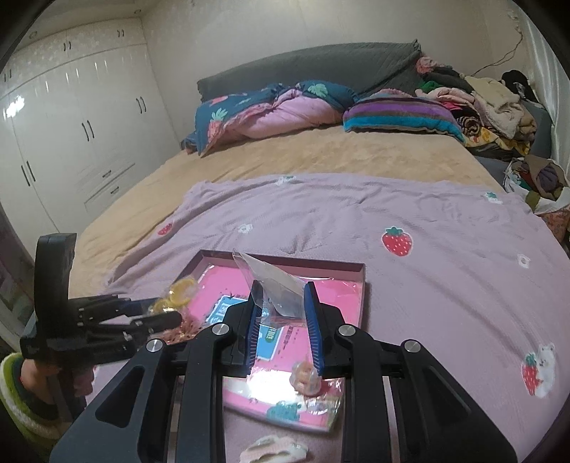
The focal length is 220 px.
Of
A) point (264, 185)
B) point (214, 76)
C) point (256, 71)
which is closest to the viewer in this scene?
point (264, 185)

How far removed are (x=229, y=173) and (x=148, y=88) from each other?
2.40 metres

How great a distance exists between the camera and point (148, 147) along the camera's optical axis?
2131mm

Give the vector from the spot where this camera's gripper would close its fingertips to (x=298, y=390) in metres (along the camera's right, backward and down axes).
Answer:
(0.016, -0.071, 0.139)

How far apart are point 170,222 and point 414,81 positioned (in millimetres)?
1966

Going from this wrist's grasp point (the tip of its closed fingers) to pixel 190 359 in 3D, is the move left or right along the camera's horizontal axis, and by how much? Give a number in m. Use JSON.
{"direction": "left", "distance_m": 0.032}

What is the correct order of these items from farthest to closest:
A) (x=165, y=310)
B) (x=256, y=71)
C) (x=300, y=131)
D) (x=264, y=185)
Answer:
(x=256, y=71) → (x=300, y=131) → (x=264, y=185) → (x=165, y=310)

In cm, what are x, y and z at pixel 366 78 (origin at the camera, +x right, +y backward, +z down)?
(68.3, -136.9, -127.5)

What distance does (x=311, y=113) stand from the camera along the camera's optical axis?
1068 millimetres

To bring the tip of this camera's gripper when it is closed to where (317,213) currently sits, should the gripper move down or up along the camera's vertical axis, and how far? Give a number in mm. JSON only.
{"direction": "up", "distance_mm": 82}

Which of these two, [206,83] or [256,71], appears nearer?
[256,71]

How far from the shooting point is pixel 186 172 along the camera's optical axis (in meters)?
1.07

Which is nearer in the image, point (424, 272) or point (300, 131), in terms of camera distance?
point (424, 272)

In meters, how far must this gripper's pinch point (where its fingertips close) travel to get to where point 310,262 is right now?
0.20

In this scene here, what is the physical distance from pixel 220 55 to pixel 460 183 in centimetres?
243.6

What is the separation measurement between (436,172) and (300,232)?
18.60 inches

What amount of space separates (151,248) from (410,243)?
0.59m

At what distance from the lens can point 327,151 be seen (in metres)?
0.79

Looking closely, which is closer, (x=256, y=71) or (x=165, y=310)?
(x=165, y=310)

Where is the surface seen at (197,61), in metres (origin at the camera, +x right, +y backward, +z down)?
(-0.964, -1.748, -1.944)

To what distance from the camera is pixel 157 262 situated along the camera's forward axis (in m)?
0.45

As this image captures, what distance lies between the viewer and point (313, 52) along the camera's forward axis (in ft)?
4.66

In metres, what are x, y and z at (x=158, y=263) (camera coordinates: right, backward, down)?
(-0.288, -0.445, 0.068)

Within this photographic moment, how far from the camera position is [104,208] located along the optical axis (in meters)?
1.69

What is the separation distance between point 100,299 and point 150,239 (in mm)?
357

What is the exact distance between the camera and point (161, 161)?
7.668 feet

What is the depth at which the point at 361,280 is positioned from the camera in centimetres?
30.0
